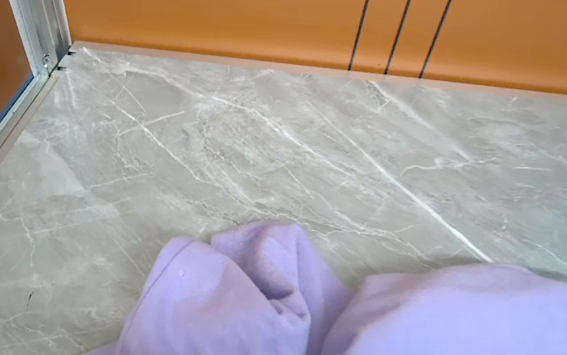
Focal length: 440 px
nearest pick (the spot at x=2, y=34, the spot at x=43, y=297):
the spot at x=43, y=297
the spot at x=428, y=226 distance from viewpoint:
34.3 centimetres
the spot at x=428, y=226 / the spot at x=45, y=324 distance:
27.0 centimetres
